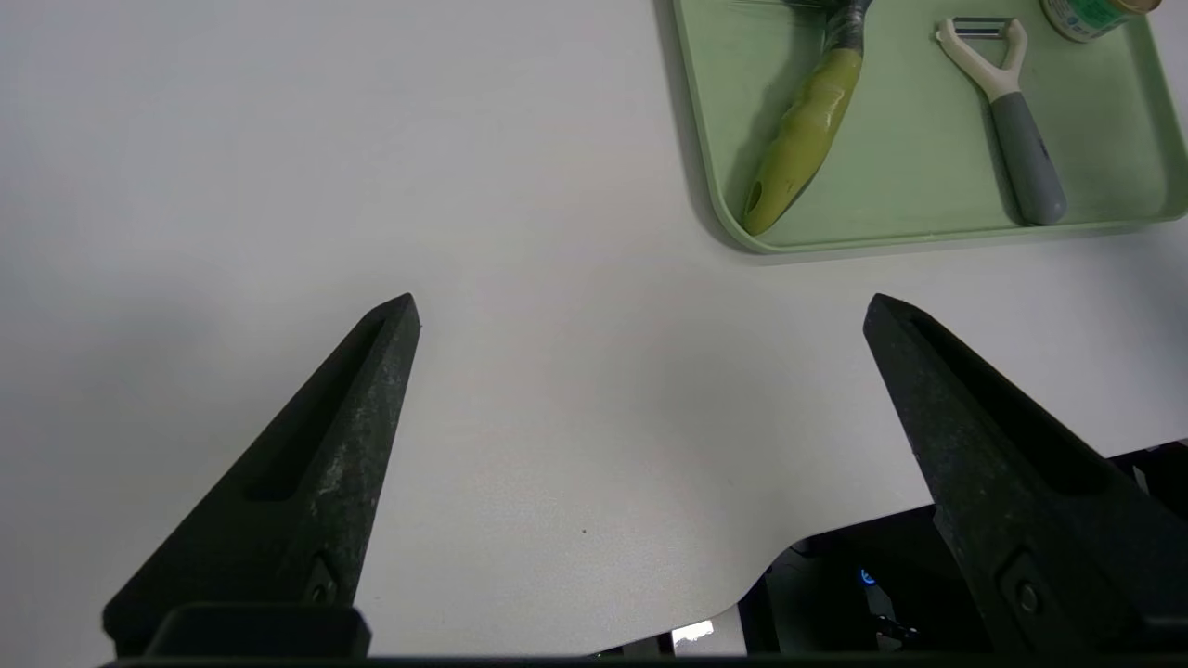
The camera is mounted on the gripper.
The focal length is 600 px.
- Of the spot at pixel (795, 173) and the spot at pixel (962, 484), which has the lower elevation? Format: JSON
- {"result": "spot at pixel (795, 173)"}
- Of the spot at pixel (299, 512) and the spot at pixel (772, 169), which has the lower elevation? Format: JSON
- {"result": "spot at pixel (772, 169)"}
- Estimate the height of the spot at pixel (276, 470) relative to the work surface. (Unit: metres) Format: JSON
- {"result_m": 0.178}
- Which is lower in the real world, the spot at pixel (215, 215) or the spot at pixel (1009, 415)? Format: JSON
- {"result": "spot at pixel (215, 215)"}
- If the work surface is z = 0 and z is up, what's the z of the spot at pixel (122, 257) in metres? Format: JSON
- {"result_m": 0.000}
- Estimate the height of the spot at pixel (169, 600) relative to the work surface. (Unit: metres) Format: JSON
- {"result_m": 0.191}
